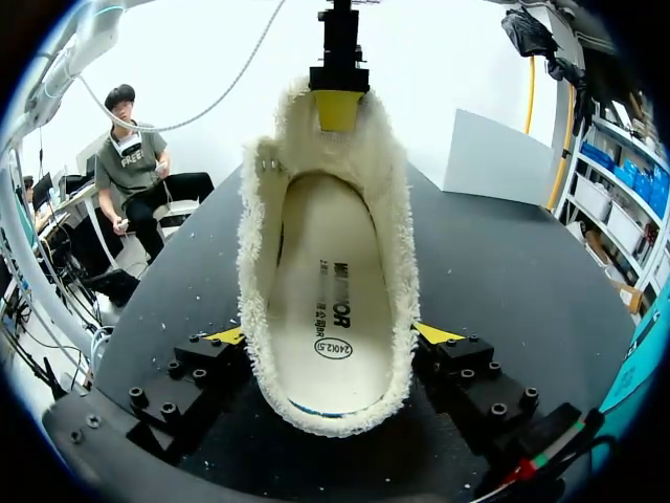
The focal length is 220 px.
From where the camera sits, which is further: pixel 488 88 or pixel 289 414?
pixel 488 88

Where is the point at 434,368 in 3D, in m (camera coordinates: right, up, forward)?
(0.040, -0.048, 0.074)

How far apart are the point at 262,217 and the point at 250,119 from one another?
1.458 meters

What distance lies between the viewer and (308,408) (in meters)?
0.068

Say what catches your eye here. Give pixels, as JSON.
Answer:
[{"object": "tongue", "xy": [322, 147]}]

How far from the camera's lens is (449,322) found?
0.136 meters

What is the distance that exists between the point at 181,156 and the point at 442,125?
1702mm

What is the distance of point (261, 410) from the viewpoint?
8.9 cm

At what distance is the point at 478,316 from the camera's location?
0.450 ft

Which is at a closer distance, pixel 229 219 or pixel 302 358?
pixel 302 358

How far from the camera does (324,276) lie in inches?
4.84

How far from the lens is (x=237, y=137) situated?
1.245 metres

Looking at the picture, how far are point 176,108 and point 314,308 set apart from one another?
1.762 m

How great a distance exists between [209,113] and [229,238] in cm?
146.3

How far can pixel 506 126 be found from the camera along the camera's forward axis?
0.244 m

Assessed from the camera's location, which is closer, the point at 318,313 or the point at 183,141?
the point at 318,313

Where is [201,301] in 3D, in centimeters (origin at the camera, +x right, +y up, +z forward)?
(-10.4, -4.0, 14.3)

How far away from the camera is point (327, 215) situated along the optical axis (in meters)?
0.148
